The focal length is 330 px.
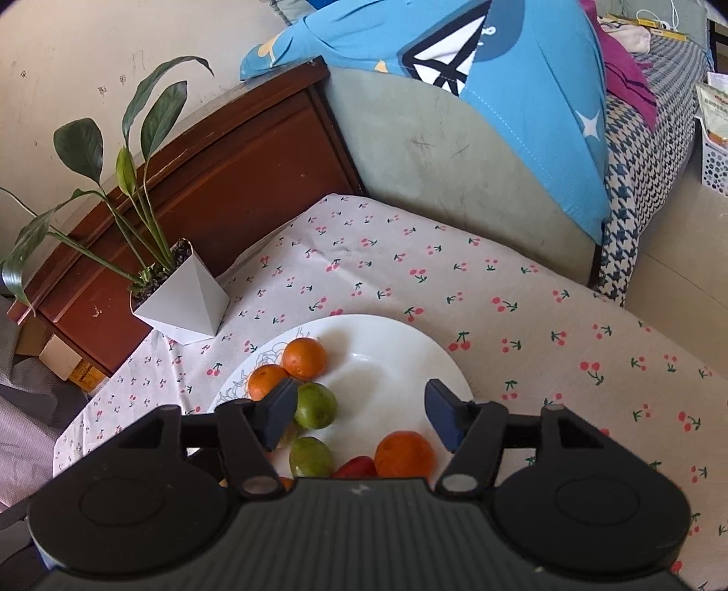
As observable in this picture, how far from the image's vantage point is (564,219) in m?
0.230

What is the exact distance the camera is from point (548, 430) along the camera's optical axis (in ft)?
0.229

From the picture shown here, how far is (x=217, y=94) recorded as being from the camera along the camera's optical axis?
59.9cm

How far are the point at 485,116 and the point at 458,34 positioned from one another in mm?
67

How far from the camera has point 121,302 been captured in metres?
0.348

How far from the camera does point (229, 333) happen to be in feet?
1.088

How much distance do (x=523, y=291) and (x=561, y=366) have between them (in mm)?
65

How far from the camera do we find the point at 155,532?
0.038m

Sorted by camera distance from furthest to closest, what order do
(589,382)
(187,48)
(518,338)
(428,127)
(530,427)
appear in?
(187,48) > (428,127) > (518,338) > (589,382) > (530,427)

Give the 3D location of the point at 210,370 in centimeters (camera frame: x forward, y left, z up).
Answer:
(30.2, 14.3, -6.3)

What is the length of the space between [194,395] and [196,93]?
2.139ft

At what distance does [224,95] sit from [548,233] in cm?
56.9

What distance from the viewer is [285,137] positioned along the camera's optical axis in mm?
371

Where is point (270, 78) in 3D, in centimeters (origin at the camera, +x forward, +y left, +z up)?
(31.3, 10.1, 25.8)

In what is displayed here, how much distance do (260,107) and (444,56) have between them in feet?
0.709

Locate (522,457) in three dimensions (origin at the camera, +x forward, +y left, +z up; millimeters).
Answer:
(157, -89, -83)

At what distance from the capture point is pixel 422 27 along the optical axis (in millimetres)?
193

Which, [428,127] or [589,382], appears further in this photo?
[428,127]

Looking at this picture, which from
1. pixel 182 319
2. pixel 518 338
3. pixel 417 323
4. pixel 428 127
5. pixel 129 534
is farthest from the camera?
pixel 182 319

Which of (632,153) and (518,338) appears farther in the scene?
(632,153)

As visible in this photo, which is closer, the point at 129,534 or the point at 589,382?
the point at 129,534

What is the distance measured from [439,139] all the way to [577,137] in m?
0.136

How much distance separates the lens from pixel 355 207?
39.3 centimetres
